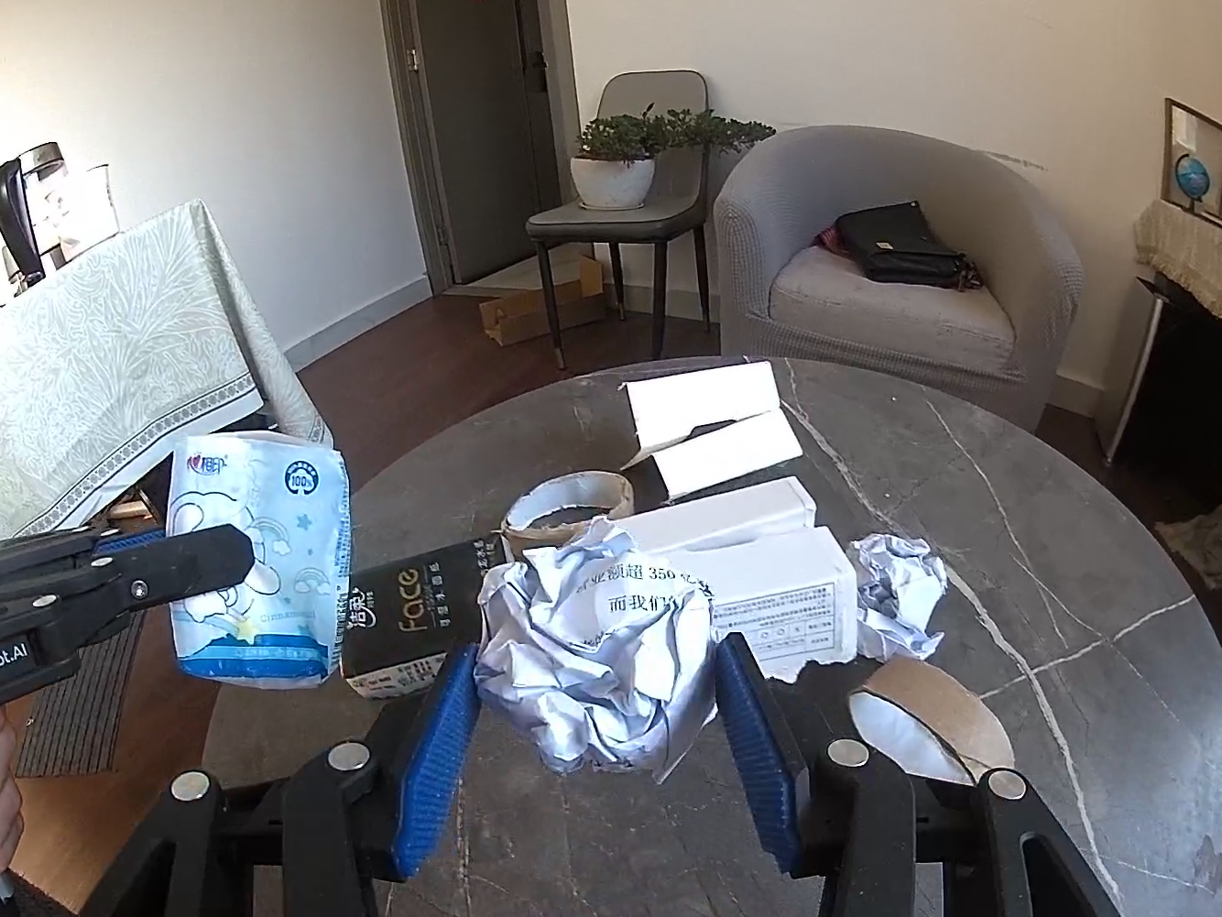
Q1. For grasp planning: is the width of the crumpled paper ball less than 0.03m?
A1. nope

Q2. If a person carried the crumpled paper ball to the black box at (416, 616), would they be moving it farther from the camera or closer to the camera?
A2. farther

